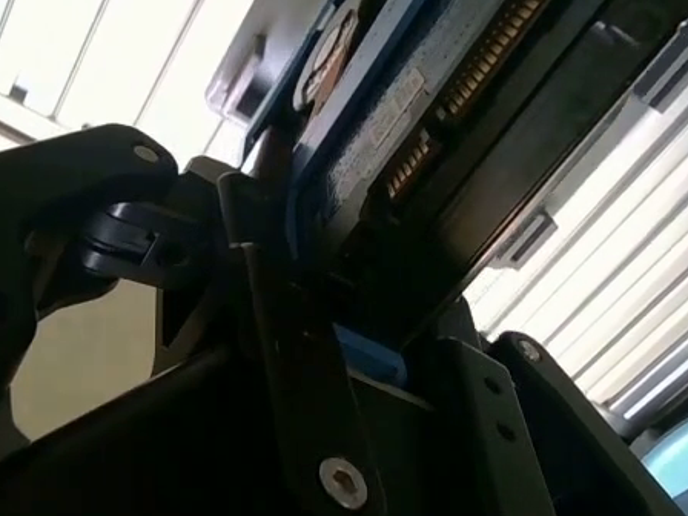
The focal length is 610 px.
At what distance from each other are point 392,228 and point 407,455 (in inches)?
1.47

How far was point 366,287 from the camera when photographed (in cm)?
10.8

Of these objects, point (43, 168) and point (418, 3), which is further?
point (418, 3)

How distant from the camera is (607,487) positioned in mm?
96

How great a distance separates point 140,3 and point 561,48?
0.841ft

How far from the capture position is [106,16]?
28.7 cm

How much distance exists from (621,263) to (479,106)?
0.333m

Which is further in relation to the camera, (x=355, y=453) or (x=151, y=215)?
(x=151, y=215)

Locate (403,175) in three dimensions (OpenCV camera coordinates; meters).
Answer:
(0.010, -0.014, 0.103)

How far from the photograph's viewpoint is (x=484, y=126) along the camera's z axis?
9.5 centimetres

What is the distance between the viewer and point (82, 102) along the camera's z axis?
1.014ft

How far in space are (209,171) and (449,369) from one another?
5.9 cm

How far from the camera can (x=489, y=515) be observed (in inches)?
2.87

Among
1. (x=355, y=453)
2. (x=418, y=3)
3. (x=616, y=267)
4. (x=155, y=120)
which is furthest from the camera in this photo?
(x=616, y=267)

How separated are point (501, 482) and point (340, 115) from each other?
0.078m

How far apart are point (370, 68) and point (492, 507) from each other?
0.274ft

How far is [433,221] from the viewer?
0.333 ft

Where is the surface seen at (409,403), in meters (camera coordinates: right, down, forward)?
(0.010, 0.022, 0.094)

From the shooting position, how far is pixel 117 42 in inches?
11.59

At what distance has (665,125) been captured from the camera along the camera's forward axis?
344 mm

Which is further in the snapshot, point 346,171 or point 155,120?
point 155,120

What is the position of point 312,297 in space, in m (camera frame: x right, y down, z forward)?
(-0.005, 0.006, 0.091)

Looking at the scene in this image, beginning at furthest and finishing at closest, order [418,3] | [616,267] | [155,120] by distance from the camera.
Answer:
[616,267], [155,120], [418,3]
